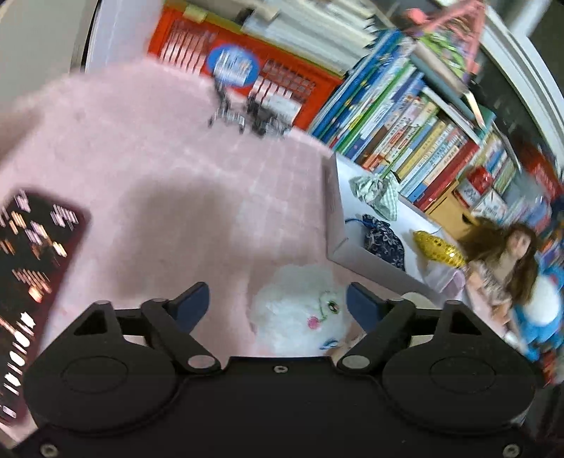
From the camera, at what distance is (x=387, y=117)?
49.7 centimetres

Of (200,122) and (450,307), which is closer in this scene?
(450,307)

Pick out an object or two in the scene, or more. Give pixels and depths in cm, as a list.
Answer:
- grey tray (338, 246): 26.9 cm

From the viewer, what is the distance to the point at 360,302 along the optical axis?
12.2cm

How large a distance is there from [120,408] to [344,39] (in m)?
0.51

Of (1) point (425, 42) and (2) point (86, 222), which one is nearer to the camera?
(2) point (86, 222)

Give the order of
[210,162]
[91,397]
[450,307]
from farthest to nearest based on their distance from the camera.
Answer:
[210,162] → [450,307] → [91,397]

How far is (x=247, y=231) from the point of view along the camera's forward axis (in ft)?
0.82

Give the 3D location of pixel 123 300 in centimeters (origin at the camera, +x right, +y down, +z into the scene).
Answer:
(-10.4, 5.2, 14.6)

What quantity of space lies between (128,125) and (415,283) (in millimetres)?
396

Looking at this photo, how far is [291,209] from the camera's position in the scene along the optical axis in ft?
1.01

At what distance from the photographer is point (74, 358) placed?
0.154ft

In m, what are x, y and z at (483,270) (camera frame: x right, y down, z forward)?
(0.499, 0.120, 0.495)

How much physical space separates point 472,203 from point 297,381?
695mm

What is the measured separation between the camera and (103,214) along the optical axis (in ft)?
0.58

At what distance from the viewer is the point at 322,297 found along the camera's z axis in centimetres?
18.1

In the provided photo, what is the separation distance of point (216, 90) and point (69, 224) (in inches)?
12.76

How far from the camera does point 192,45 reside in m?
0.41
